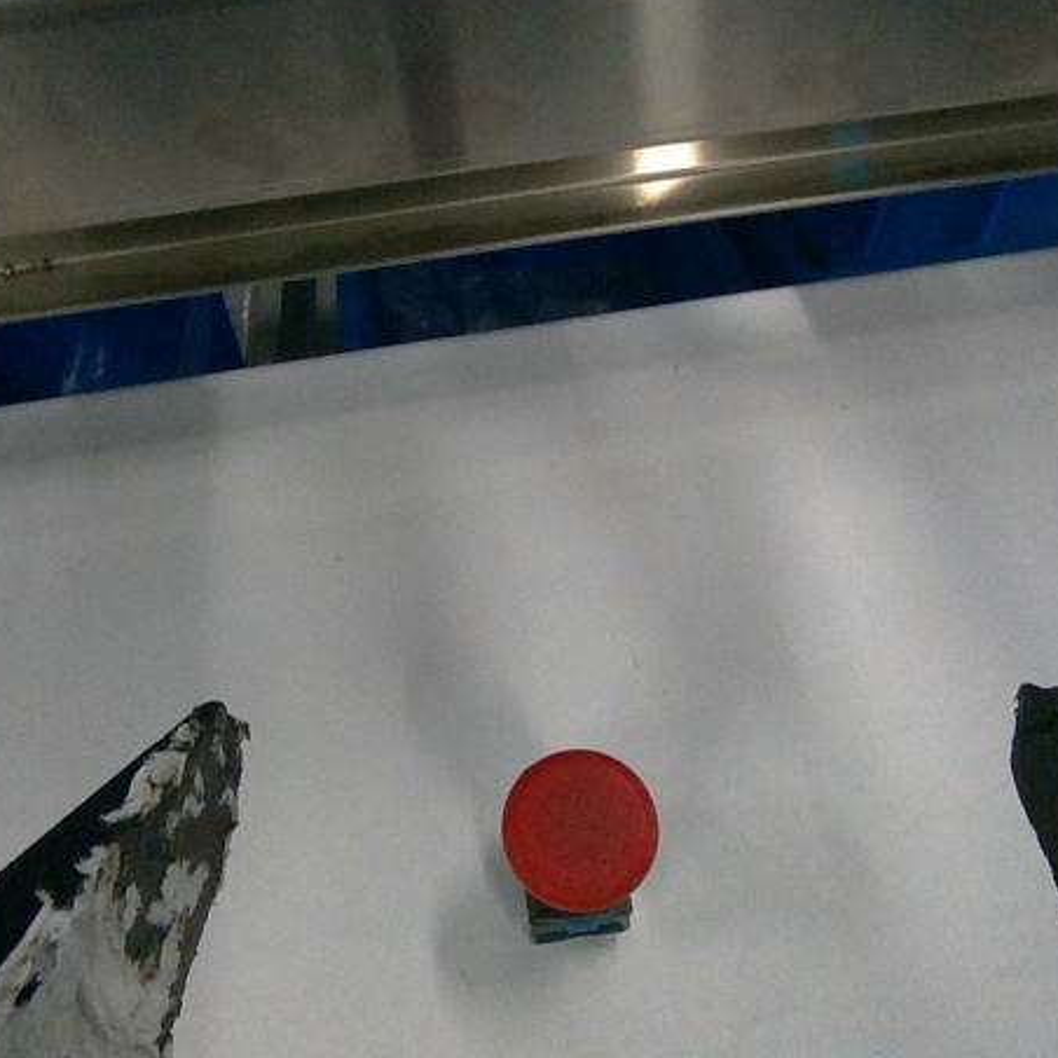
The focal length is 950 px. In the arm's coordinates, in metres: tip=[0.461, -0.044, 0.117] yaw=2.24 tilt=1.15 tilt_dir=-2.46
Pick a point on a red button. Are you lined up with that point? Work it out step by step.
Red button: at (579, 834)
Going straight down, the gripper lands at: (621, 1008)
Offset right in the picture ≈ -0.010 m
Offset up in the picture ≈ 0.028 m
Picture right, in the arm's axes = (cos(yaw), sin(yaw)) = (cos(2.24), sin(2.24)) = (-0.620, 0.784)
Picture up, in the arm's axes = (-sin(yaw), cos(yaw)) = (-0.784, -0.620)
Move = offset right * picture right + offset up * picture up = -0.010 * (-0.620, 0.784) + 0.028 * (-0.784, -0.620) = (-0.016, -0.025) m
Goal = tip + move = (0.461, -0.044) + (-0.016, -0.025) = (0.445, -0.069) m
Length of the move = sqrt((-0.016)^2 + (-0.025)^2) = 0.030 m
Lined up (within 0.02 m)? 0.030 >= 0.02, so no
